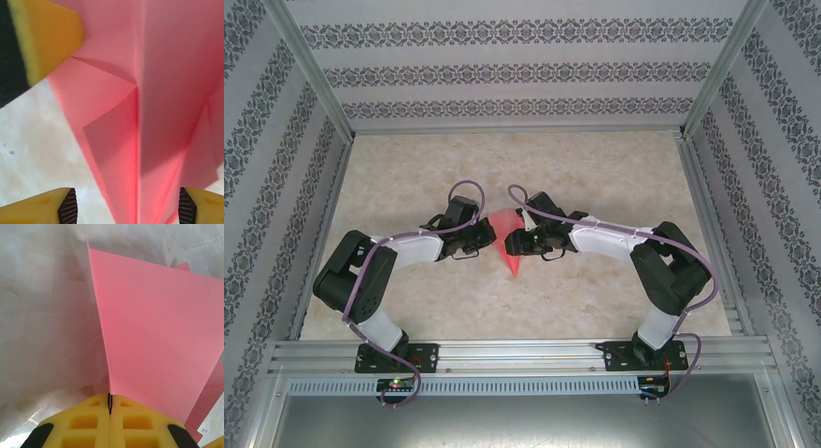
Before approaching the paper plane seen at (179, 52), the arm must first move 0.02 meters to the right and 0.04 meters up.
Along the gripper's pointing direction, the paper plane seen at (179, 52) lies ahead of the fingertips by 0.05 meters.
